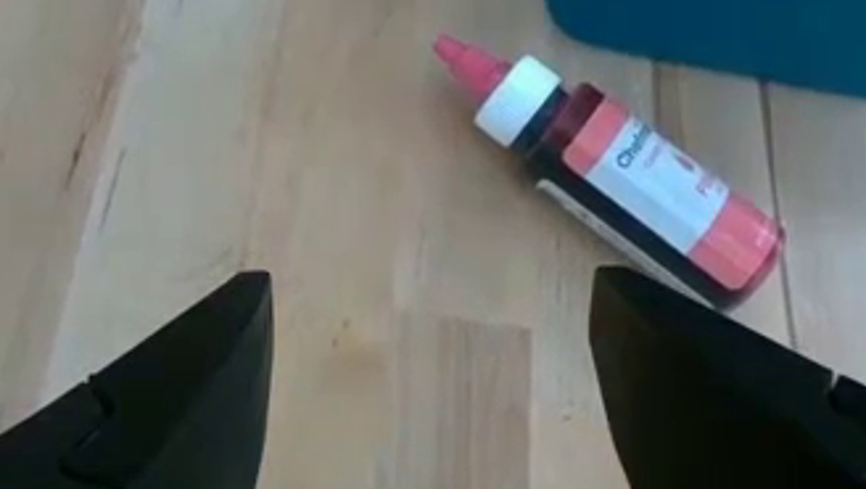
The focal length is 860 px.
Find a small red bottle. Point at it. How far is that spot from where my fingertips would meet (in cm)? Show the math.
Where the fingertips would meet: pixel (455, 320), depth ≈ 10.9 cm
Small red bottle: pixel (695, 233), depth ≈ 24.5 cm
Ahead = object depth − fingertip depth = 24.5 − 10.9 = 13.6 cm
Right of the fingertips ≈ 8.2 cm
Down from the fingertips ≈ -0.1 cm
Distance = √(ahead² + right² + down²) = √(13.6² + 8.2² + (-0.1)²) = 15.9 cm
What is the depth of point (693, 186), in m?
0.247
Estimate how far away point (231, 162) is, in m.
0.258
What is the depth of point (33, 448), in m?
0.063
